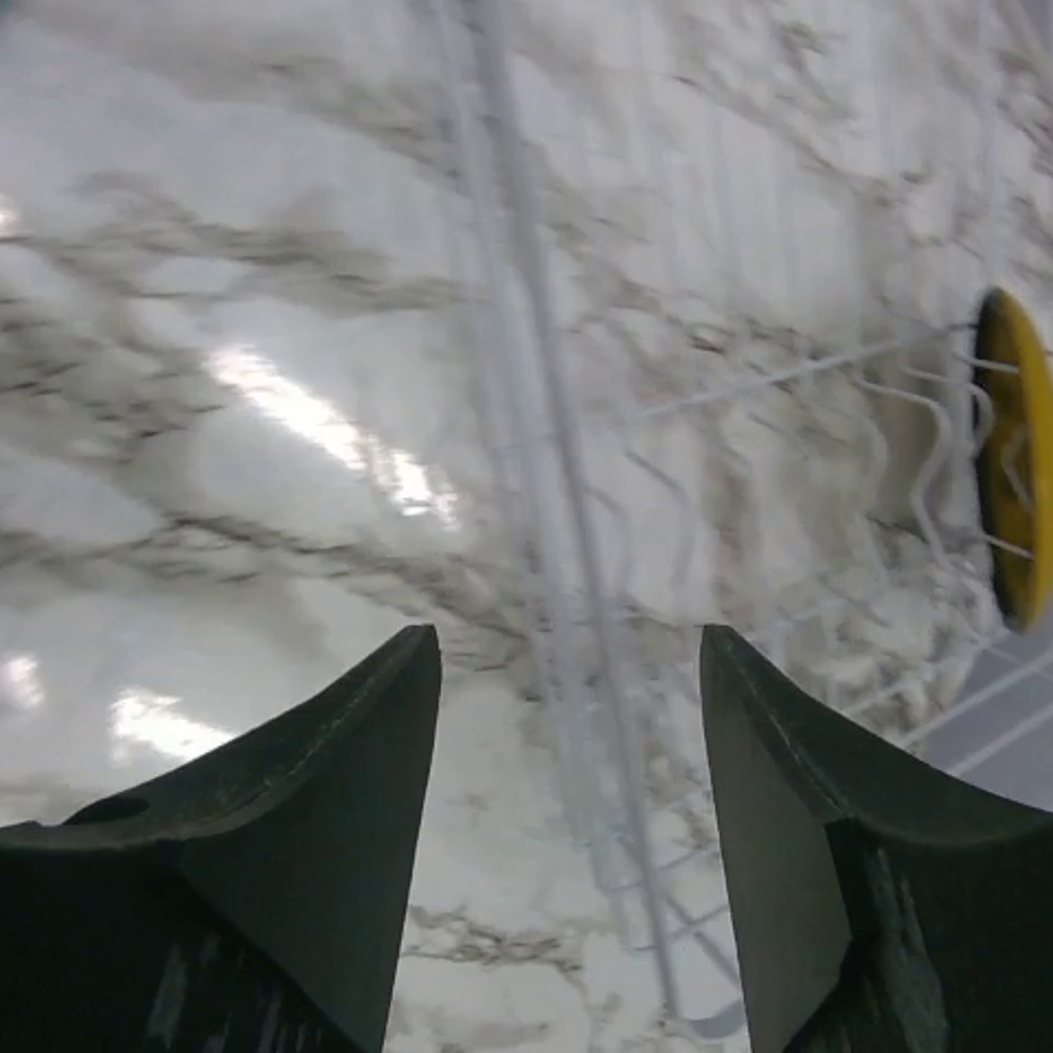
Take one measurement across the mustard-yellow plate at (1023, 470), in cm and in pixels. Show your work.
Real size ≈ 13.6 cm
Opposite edges: (1018, 303), (1025, 627)
Apparent size = sqrt((1025 - 1018)^2 + (627 - 303)^2) = 324 px
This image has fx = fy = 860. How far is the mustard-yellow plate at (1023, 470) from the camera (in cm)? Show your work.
Distance from the camera = focal length * real size / apparent size = 860 * 13.6 / 324 = 36.1 cm
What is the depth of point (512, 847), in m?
0.367
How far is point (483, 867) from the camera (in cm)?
36.2
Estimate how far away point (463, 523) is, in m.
0.329
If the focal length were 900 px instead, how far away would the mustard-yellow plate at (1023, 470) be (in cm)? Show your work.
Distance from the camera = focal length * real size / apparent size = 900 * 13.6 / 324 = 37.8 cm
